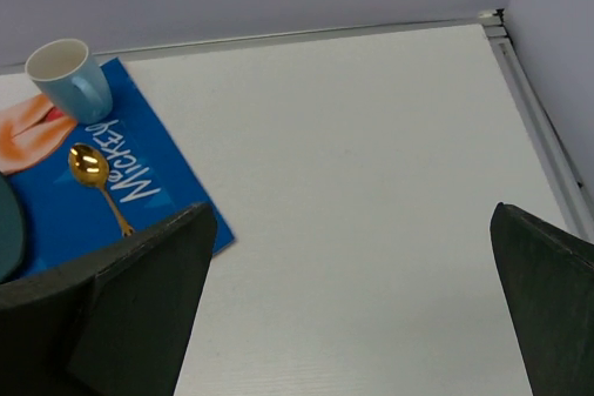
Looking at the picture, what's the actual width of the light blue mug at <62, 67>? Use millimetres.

79 millimetres

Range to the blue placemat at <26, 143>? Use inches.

25.5 inches

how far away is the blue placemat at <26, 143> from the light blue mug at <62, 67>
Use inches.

4.9 inches

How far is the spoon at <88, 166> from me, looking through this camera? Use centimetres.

59.6 centimetres

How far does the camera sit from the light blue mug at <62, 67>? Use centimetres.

62.6 centimetres

